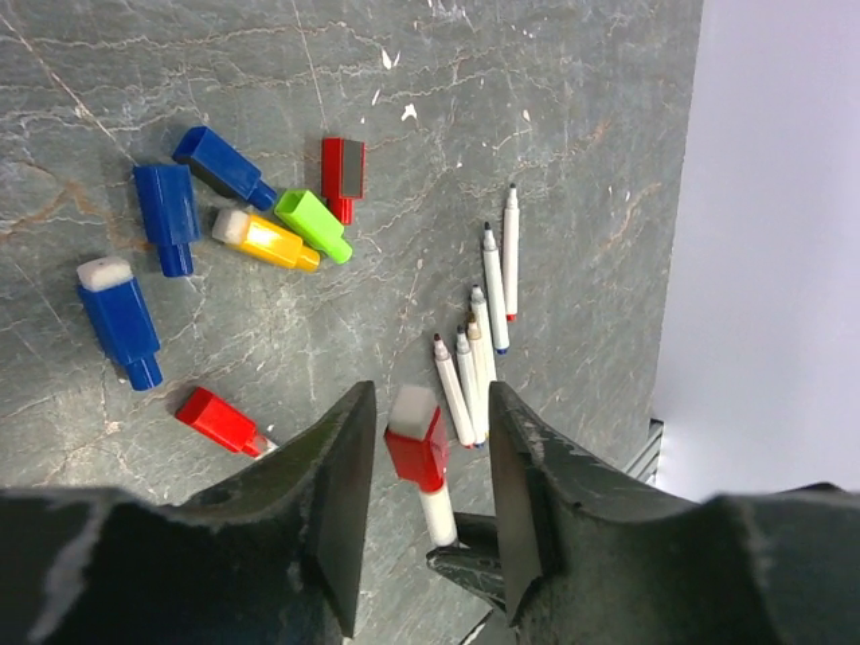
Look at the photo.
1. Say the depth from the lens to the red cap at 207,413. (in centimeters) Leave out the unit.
17.6
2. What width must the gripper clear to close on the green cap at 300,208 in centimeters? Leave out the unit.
1.4
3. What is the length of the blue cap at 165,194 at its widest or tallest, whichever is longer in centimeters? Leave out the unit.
3.3
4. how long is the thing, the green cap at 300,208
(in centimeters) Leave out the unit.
3.6
